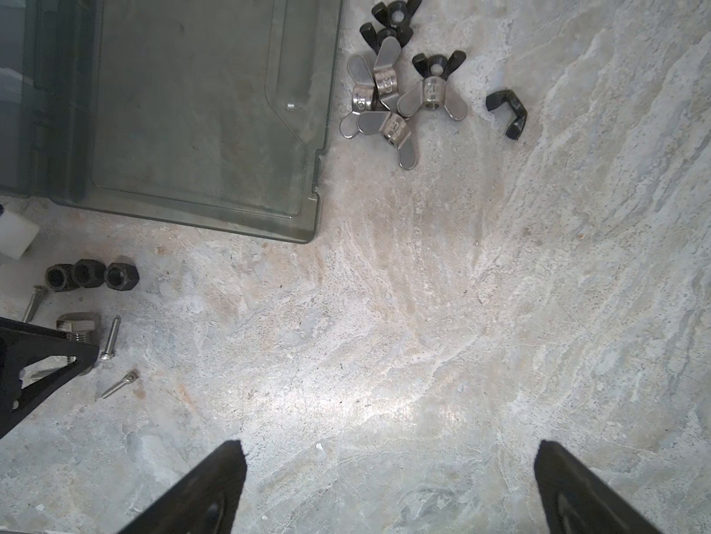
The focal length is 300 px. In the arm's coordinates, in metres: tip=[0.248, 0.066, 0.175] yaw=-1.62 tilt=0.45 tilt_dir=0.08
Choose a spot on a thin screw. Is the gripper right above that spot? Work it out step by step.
Thin screw: pixel (107, 353)
Spot straight below the gripper: (396, 343)
Offset right in the picture ≈ -0.260 m
Offset up in the picture ≈ -0.009 m
Picture right, in the arm's axes = (cos(yaw), sin(yaw)) = (cos(-1.62), sin(-1.62)) = (-0.049, -0.999)
Picture up, in the arm's axes = (-sin(yaw), cos(yaw)) = (0.999, -0.049)
Move = offset right · picture right + offset up · picture up = -0.260 · (-0.049, -0.999) + (-0.009) · (0.999, -0.049) = (0.004, 0.260) m
Goal = tip + move = (0.248, 0.066) + (0.004, 0.260) = (0.252, 0.326) m
Distance to move = √(0.004² + 0.260²) = 0.260 m
Lined up (within 0.02 m)? 0.260 ≥ 0.02, so no
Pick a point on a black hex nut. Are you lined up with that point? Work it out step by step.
Black hex nut: pixel (87, 273)
Spot straight below the gripper: (396, 343)
Offset right in the picture ≈ -0.273 m
Offset up in the picture ≈ 0.059 m
Picture right, in the arm's axes = (cos(yaw), sin(yaw)) = (cos(-1.62), sin(-1.62)) = (-0.049, -0.999)
Picture up, in the arm's axes = (-sin(yaw), cos(yaw)) = (0.999, -0.049)
Move = offset right · picture right + offset up · picture up = -0.273 · (-0.049, -0.999) + 0.059 · (0.999, -0.049) = (0.072, 0.270) m
Goal = tip + move = (0.248, 0.066) + (0.072, 0.270) = (0.320, 0.336) m
Distance to move = √(0.072² + 0.270²) = 0.279 m
Lined up (within 0.02 m)? 0.279 ≥ 0.02, so no
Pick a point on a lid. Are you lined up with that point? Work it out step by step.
Lid: pixel (176, 127)
Spot straight below the gripper: (396, 343)
Offset right in the picture ≈ -0.188 m
Offset up in the picture ≈ 0.174 m
Picture right, in the arm's axes = (cos(yaw), sin(yaw)) = (cos(-1.62), sin(-1.62)) = (-0.049, -0.999)
Picture up, in the arm's axes = (-sin(yaw), cos(yaw)) = (0.999, -0.049)
Move = offset right · picture right + offset up · picture up = -0.188 · (-0.049, -0.999) + 0.174 · (0.999, -0.049) = (0.183, 0.179) m
Goal = tip + move = (0.248, 0.066) + (0.183, 0.179) = (0.431, 0.245) m
Distance to move = √(0.183² + 0.179²) = 0.256 m
Lined up (within 0.02 m)? 0.256 ≥ 0.02, so no
